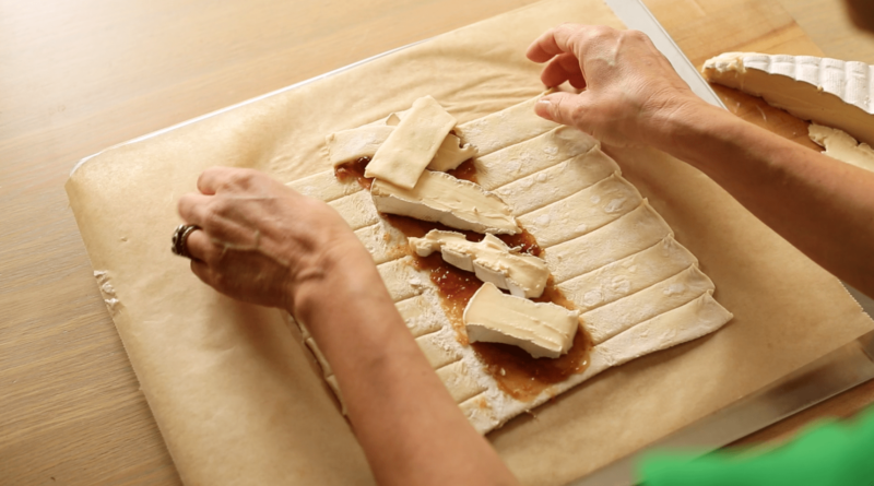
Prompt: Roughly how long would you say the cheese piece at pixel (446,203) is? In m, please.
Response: 0.085 m

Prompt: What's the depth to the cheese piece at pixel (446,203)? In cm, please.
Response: 44.2 cm

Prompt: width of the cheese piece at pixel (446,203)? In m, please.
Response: 0.028 m

